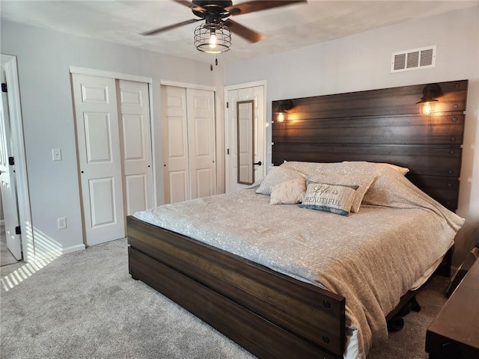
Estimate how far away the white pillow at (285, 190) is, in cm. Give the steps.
Opposite edges: (271, 191), (305, 191)
Physical span ~ 33.9 cm
Span in the image = 305 - 271 = 34 px
Focal length ~ 300 px
Distance from the camera = focal length * physical span / span in the image = 300 * 33.9 / 34 = 299.1 cm
